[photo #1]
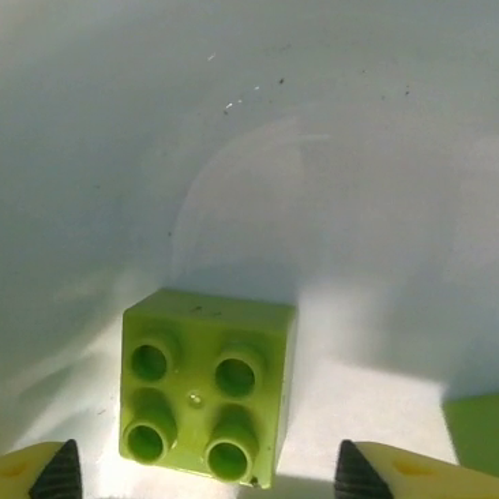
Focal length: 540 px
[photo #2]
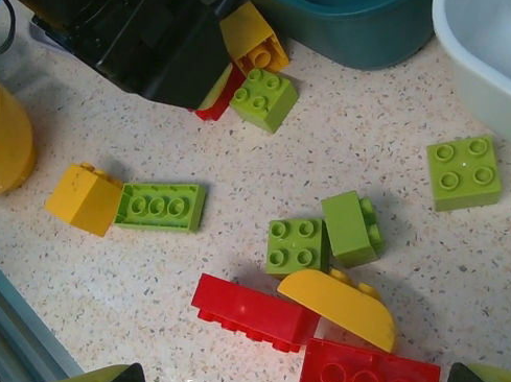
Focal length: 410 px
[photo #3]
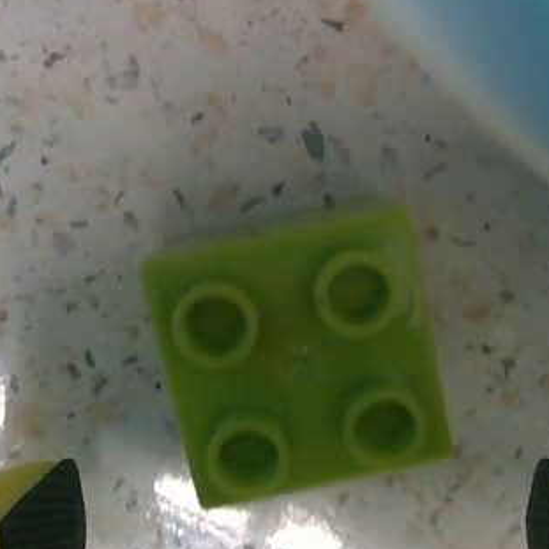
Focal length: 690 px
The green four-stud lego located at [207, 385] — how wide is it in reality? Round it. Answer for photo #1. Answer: 3 cm
